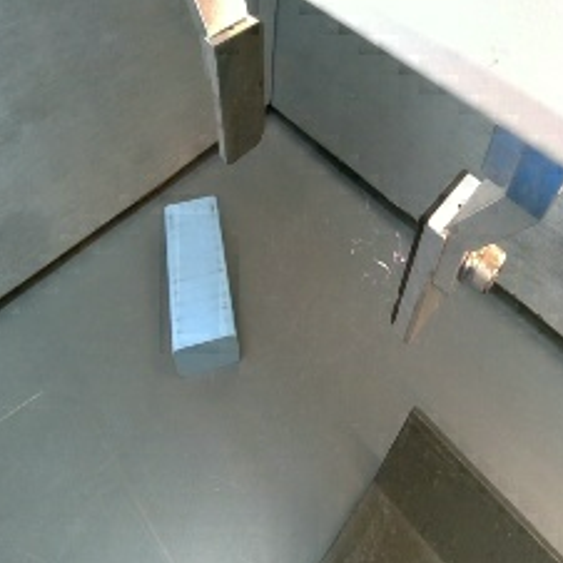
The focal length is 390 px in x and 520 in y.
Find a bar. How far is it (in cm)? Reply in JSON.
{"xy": [200, 280], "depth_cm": 26.5}
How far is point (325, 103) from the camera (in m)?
0.360
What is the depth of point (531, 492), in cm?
22.6
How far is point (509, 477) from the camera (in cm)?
23.0
